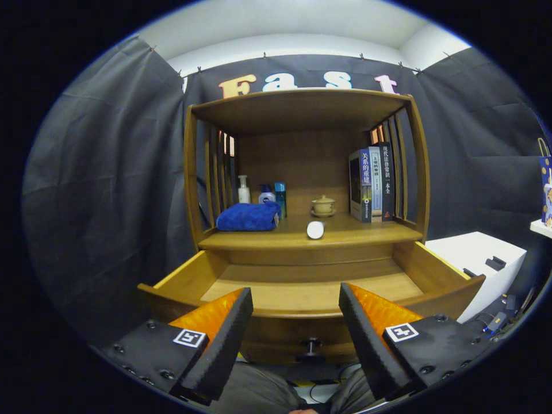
Question: How far is the saucer at pixel column 323, row 214 to the drawer at pixel column 311, row 290?
Answer: 12.9 inches.

Question: distance from camera to the wooden cabinet at pixel column 305, row 172?
Answer: 27.9 inches.

Question: Find the depth of the saucer at pixel column 323, row 214.
Answer: 25.6 inches.

Question: How do the drawer at pixel column 311, row 290 and the folded blue towel at pixel column 247, row 218 compare, which is closer to the camera?
Answer: The drawer.

Question: distance from camera to the countertop at pixel column 357, row 233?
Answer: 17.8 inches.

Question: What is the Euclidean distance between the countertop at pixel column 357, row 233 and the point at column 153, row 208?
Answer: 42.7 inches.

